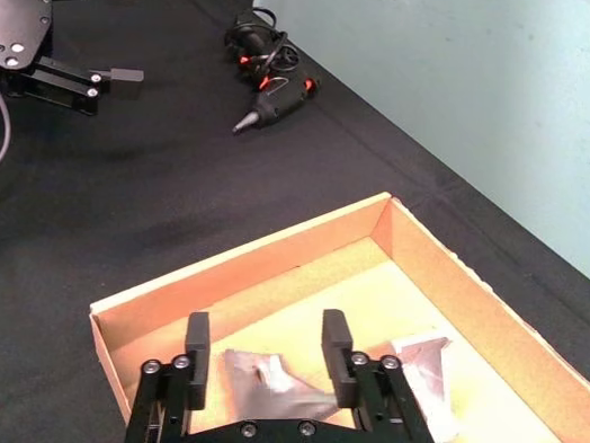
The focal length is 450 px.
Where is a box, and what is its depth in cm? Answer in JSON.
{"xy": [363, 259], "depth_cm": 30.3}
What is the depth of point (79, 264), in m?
0.266
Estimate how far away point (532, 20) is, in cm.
55.6
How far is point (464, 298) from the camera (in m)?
0.264
